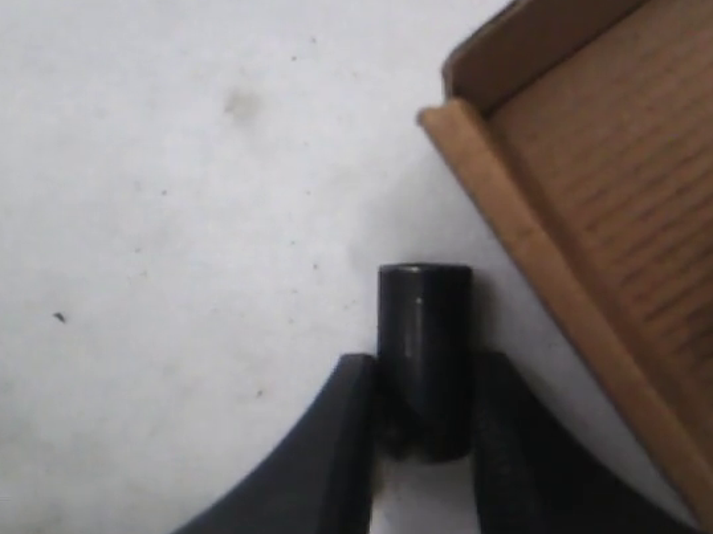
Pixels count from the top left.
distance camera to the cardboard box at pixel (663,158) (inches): 4.9
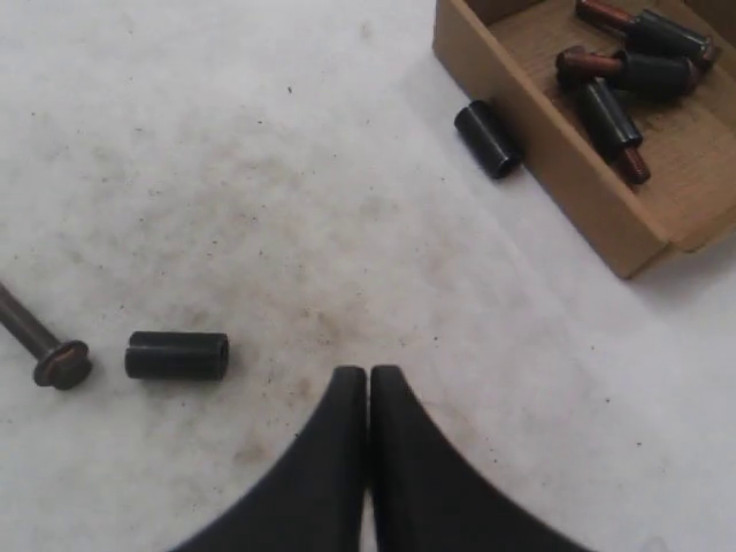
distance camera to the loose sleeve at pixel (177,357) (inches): 8.1
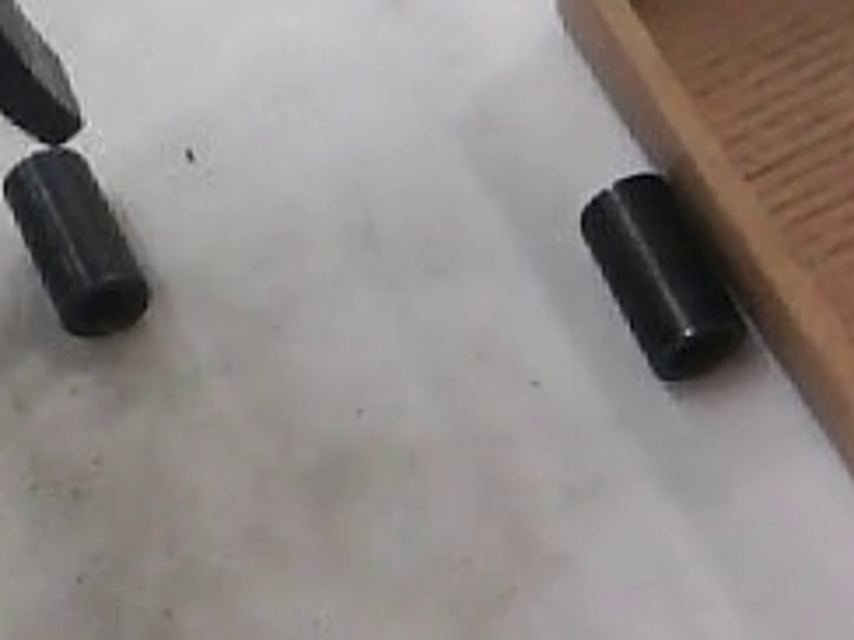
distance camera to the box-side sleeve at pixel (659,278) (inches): 11.8
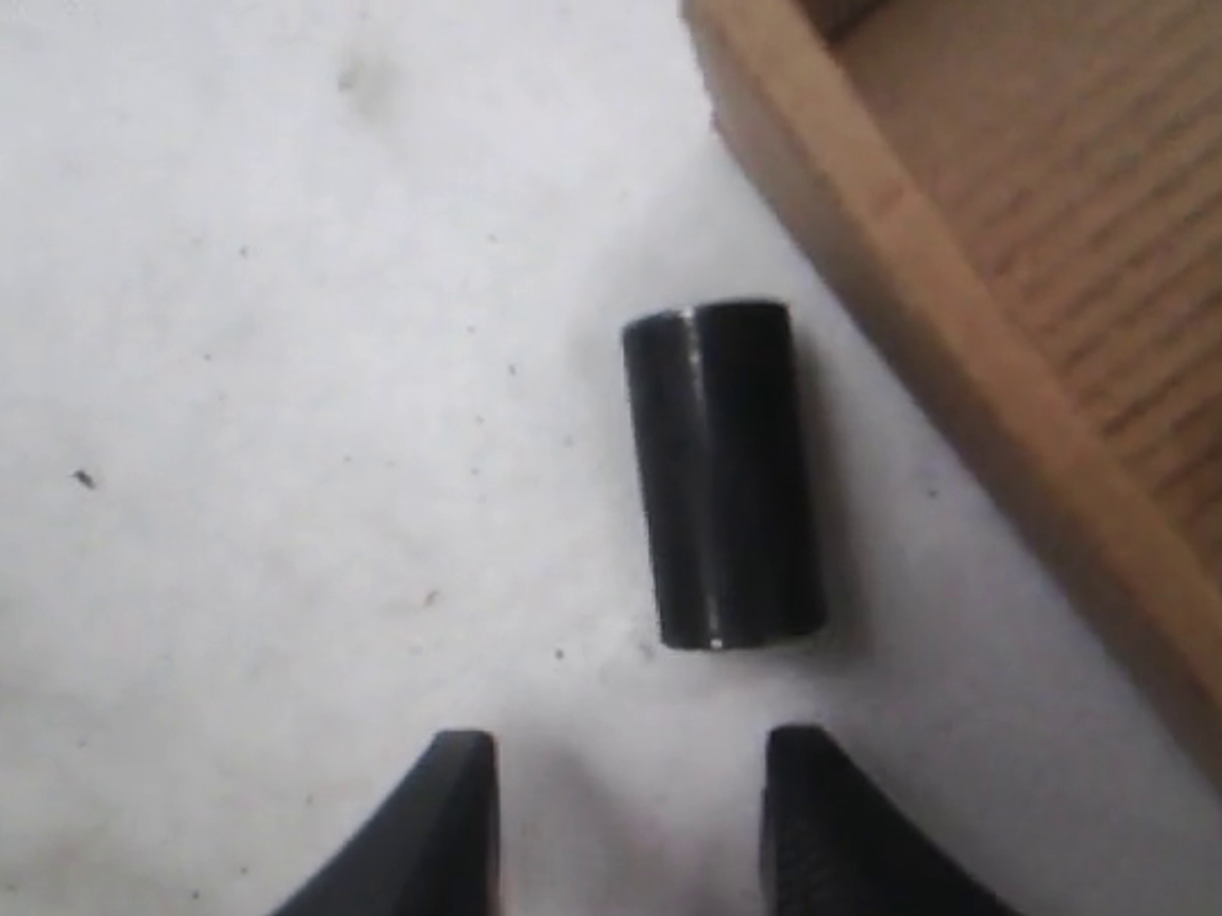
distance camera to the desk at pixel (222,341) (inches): 5.0
